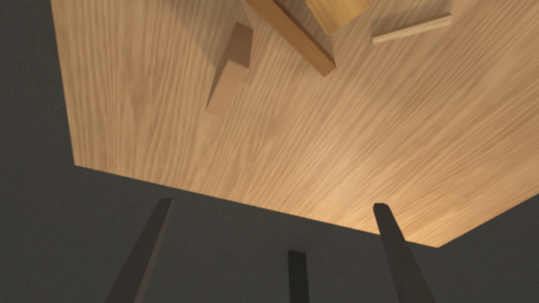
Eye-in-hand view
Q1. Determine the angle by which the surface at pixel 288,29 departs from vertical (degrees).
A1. roughly 90 deg

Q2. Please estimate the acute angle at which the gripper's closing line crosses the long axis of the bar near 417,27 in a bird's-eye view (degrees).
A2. roughly 18 deg

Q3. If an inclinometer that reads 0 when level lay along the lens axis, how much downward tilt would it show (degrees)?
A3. roughly 44 deg

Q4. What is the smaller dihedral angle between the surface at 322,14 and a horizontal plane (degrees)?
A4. roughly 0 deg

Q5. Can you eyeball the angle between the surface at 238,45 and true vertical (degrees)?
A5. roughly 0 deg

